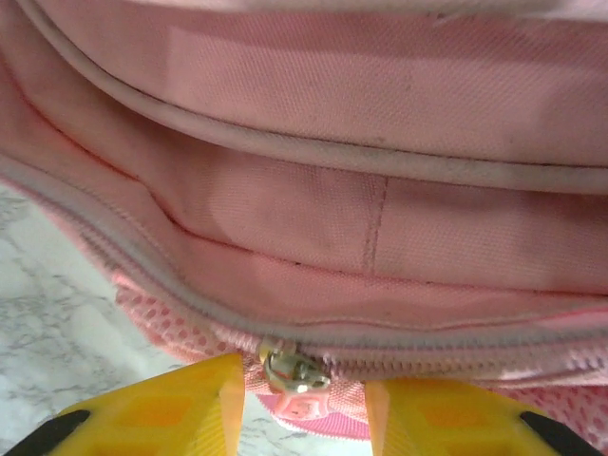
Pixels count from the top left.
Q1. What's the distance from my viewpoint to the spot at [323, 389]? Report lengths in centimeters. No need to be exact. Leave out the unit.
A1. 9

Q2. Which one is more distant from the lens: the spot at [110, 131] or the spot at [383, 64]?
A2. spot at [110, 131]

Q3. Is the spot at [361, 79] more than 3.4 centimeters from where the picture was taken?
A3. Yes.

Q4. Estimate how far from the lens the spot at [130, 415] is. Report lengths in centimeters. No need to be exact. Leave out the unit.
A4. 7

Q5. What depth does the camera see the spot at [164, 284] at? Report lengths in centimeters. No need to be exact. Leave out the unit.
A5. 8

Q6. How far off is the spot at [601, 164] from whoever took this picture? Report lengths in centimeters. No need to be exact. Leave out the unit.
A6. 7

